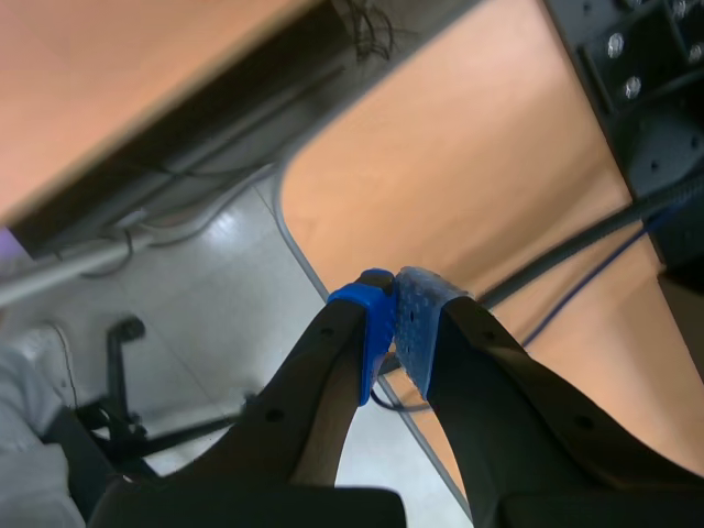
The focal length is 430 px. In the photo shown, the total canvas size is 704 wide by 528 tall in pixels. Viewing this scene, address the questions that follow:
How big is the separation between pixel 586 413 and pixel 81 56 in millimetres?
398

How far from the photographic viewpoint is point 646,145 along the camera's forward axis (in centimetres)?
31.1

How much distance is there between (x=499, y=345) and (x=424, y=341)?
0.091 feet

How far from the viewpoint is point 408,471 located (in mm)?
1174

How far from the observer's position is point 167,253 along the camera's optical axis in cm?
108.8

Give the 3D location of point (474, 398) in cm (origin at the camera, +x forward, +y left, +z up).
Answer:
(8.8, -2.4, -2.6)

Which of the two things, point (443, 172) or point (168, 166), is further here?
point (168, 166)

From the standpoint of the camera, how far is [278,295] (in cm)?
110.9

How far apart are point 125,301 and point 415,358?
1182mm

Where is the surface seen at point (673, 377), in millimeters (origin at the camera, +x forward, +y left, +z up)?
(362, -270, -90)

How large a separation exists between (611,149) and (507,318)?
5.85 inches

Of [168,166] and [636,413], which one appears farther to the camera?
[168,166]

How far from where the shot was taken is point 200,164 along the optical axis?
555 mm

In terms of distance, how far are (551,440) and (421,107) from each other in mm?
289

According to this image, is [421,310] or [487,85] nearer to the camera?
[421,310]

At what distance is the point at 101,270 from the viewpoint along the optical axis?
1102 millimetres

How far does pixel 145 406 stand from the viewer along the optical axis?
1198 millimetres

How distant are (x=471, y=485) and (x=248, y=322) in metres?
1.085

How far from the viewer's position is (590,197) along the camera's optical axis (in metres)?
0.327

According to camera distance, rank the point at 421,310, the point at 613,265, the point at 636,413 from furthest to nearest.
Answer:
the point at 636,413 → the point at 613,265 → the point at 421,310

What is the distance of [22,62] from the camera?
0.320 metres

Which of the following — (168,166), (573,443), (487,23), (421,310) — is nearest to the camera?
(573,443)

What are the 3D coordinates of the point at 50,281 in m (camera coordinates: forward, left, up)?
(0.831, 0.593, -0.017)
